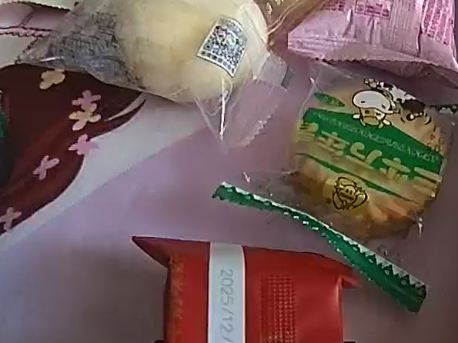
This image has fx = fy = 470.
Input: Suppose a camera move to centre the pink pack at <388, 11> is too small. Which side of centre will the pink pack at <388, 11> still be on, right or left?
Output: right
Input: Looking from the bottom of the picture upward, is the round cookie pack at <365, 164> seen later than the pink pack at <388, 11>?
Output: no
